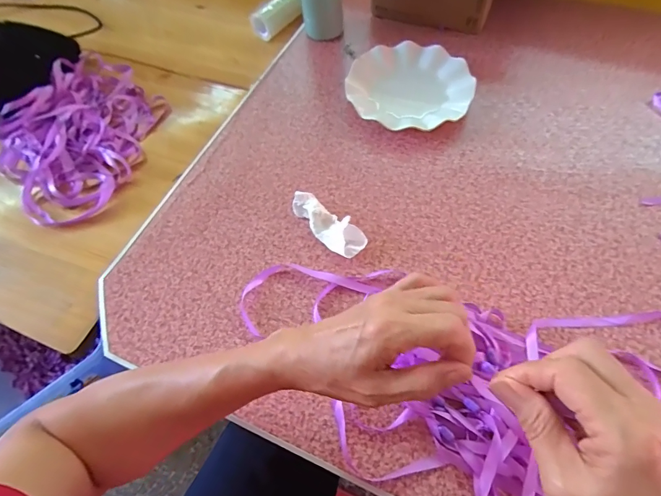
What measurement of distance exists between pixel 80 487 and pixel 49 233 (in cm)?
35.2

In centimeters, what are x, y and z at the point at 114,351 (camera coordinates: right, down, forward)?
(-22.9, 11.0, 41.5)

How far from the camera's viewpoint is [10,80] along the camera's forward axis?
0.67 m

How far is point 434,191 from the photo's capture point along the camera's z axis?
48.2 cm

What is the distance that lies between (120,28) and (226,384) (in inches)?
28.70

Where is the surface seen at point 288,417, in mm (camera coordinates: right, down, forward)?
(-40, 163, 367)

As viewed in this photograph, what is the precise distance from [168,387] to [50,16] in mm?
732

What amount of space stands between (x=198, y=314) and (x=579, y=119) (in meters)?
0.57

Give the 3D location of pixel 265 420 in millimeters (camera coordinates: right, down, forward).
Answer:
(-61, 166, 368)

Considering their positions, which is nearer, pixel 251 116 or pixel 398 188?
pixel 398 188

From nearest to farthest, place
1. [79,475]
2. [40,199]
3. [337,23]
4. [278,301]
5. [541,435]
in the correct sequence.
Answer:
1. [541,435]
2. [79,475]
3. [278,301]
4. [40,199]
5. [337,23]

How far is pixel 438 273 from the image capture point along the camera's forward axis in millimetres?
429

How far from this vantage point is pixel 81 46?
652 millimetres

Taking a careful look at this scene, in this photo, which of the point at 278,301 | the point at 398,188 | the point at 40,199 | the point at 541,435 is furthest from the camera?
the point at 40,199

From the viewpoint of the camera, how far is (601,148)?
1.619 feet

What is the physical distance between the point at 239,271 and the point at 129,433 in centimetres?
19.5

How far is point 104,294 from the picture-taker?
0.44 m

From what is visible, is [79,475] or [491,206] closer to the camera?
[79,475]

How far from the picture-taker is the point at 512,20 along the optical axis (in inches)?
25.71

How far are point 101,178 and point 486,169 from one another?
52.3 centimetres

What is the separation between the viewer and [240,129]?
1.824 feet

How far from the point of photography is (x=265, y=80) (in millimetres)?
597

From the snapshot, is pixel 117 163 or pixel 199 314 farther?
pixel 117 163
